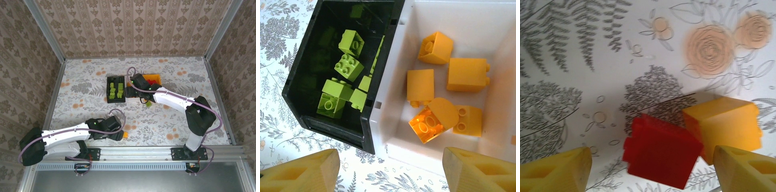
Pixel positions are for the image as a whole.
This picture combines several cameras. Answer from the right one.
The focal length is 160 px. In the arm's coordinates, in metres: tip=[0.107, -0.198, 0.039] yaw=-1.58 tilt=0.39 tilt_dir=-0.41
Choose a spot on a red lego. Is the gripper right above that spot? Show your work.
Red lego: at (660, 154)
Where the gripper would land: (652, 153)
Error right in the picture ≈ 0.005 m
Error up in the picture ≈ 0.001 m
Picture right, in the arm's axes = (cos(yaw), sin(yaw)) = (cos(-1.58), sin(-1.58)) = (-0.009, -1.000)
Picture up, in the arm's axes = (-sin(yaw), cos(yaw)) = (1.000, -0.009)
Move = error right × picture right + error up × picture up = 0.005 × (-0.009, -1.000) + 0.001 × (1.000, -0.009) = (0.001, -0.005) m
Target = tip + move = (0.107, -0.198) + (0.001, -0.005) = (0.108, -0.203) m
Length of the move = √(0.001² + (-0.005)²) = 0.005 m
Lined up (within 0.02 m)? 0.005 < 0.02, so yes
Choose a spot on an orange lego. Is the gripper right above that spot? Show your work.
Orange lego: at (724, 126)
Where the gripper would land: (652, 153)
Error right in the picture ≈ 0.047 m
Error up in the picture ≈ 0.014 m
Picture right, in the arm's axes = (cos(yaw), sin(yaw)) = (cos(-1.58), sin(-1.58)) = (-0.009, -1.000)
Picture up, in the arm's axes = (-sin(yaw), cos(yaw)) = (1.000, -0.009)
Move = error right × picture right + error up × picture up = 0.047 × (-0.009, -1.000) + 0.014 × (1.000, -0.009) = (0.014, -0.047) m
Target = tip + move = (0.107, -0.198) + (0.014, -0.047) = (0.121, -0.245) m
Length of the move = √(0.014² + (-0.047)²) = 0.049 m
Lined up (within 0.02 m)? 0.049 ≥ 0.02, so no
